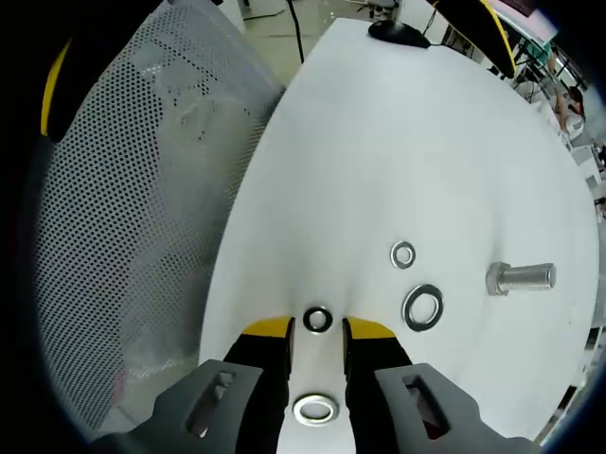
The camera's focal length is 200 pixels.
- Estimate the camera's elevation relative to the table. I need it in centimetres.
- 13.5 centimetres
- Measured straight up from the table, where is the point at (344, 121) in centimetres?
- 0.0 centimetres
